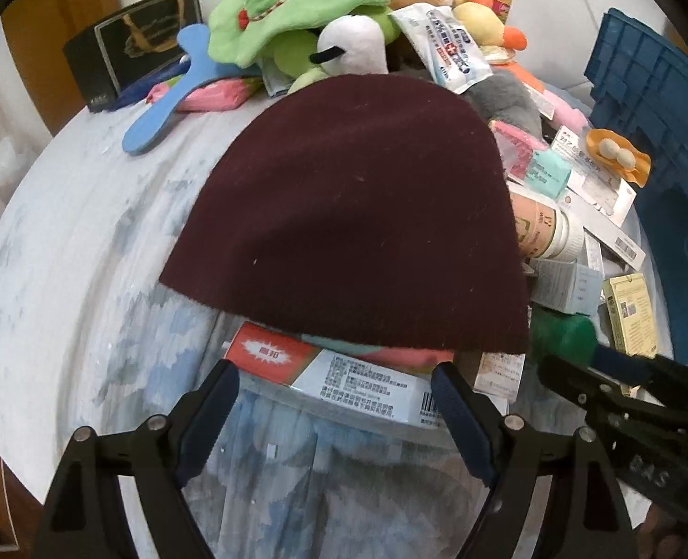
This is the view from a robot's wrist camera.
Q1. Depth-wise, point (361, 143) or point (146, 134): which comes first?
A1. point (361, 143)

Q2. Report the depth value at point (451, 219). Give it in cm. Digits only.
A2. 11.3

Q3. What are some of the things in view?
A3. Maroon cloth, stuffed toys, boxes, a bottle, a blue plastic crate

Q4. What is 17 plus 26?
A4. 43

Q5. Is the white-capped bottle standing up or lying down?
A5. The bottle is lying on its side.

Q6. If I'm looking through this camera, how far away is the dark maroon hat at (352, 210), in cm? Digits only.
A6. 11.6

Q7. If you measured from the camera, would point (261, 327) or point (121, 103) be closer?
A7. point (261, 327)

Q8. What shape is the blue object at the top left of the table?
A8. Like a paddle or spoon, with a wide end

